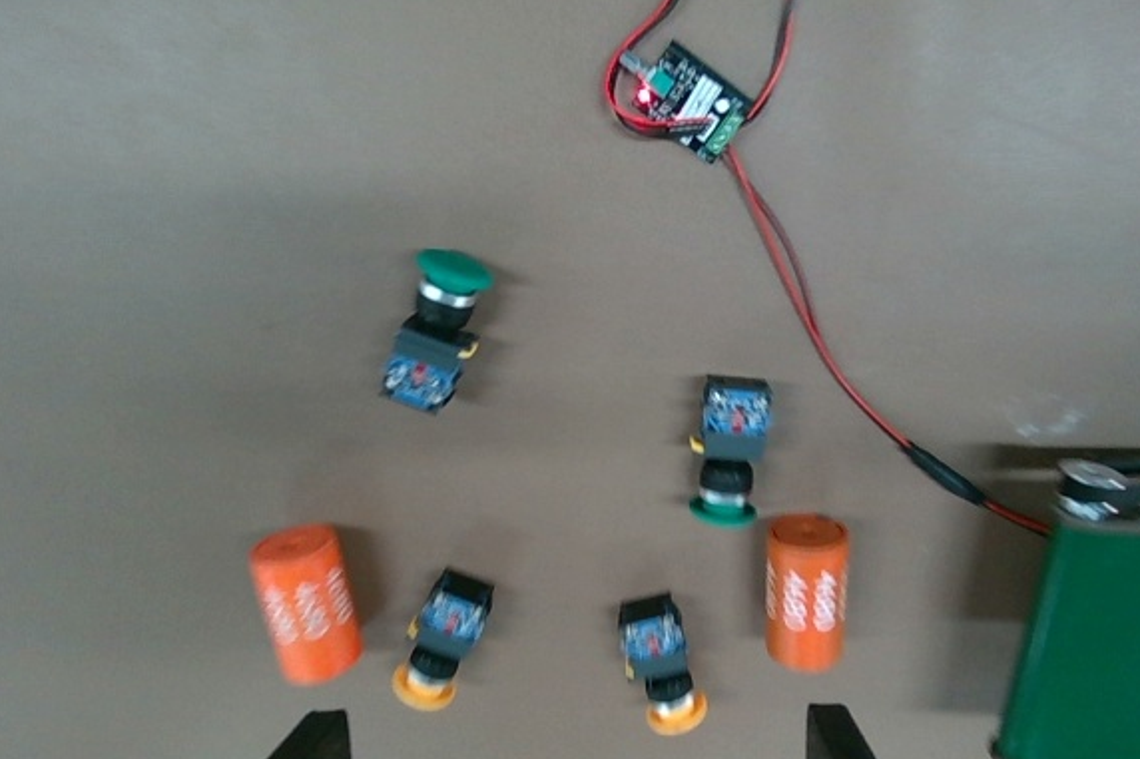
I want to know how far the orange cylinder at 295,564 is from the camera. Somewhere near 425 mm.
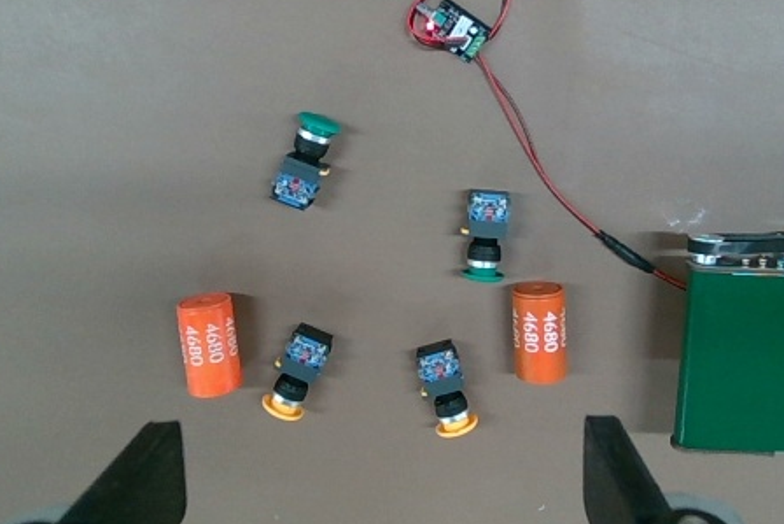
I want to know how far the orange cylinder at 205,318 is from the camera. Somewhere near 577 mm.
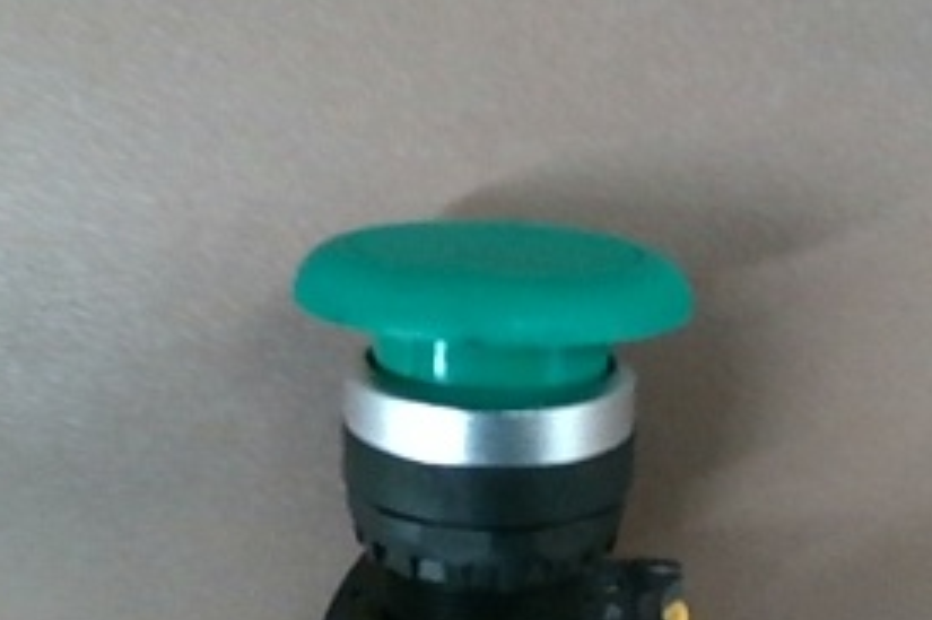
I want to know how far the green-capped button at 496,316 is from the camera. Somewhere near 118 mm.
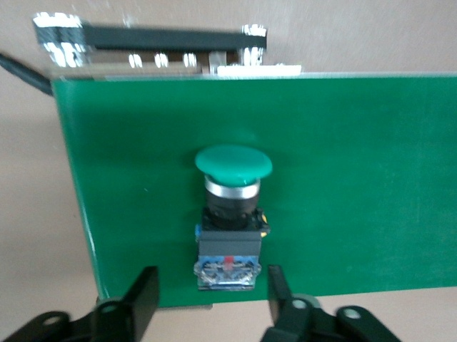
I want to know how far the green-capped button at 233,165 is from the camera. Somewhere near 142 mm.
